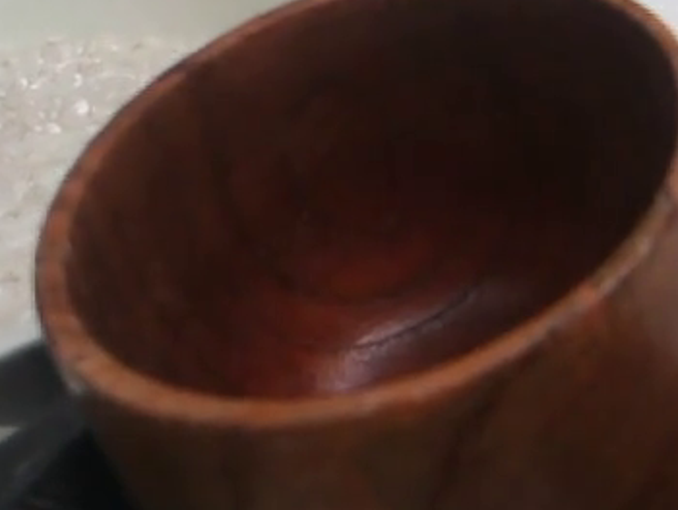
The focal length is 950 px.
Measured from the camera, the point at column 574, row 318 is 6.9 cm away.
Looking through the camera, the point at column 4, row 336 is about 13.0 cm away.
From the viewpoint of this photo, the wooden cup located at column 409, row 350 is 13.7 cm away.
As the crow flies, the point at column 574, row 318 to the wooden cup located at column 409, row 350 is 6.8 cm.
The distance from the camera to the point at column 43, row 497 comes out to 9.7 cm.
The distance between the lens and the point at column 372, row 324 is 13.8 cm.
Along the camera's viewing axis, the point at column 398, row 245 is 13.7 cm out.
From the viewpoint of this photo, the point at column 427, row 45 is 11.8 cm away.
